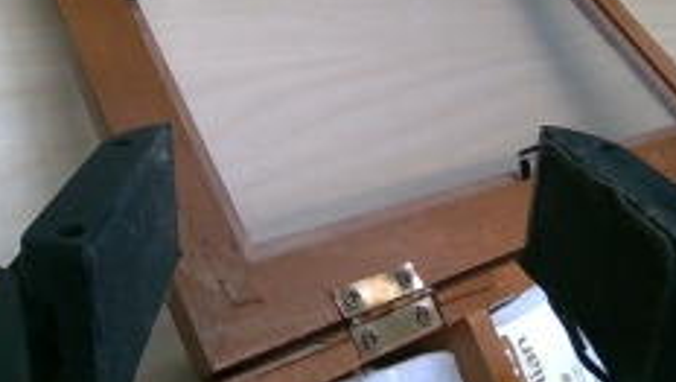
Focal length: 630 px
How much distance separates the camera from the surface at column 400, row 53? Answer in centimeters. 25.3 cm
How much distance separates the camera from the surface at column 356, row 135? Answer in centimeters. 22.5 cm
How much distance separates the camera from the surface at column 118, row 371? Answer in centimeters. 7.4 cm
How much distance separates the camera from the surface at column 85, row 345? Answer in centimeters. 6.8 cm
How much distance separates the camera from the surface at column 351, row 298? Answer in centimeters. 13.7 cm
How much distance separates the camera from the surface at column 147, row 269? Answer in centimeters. 8.3 cm
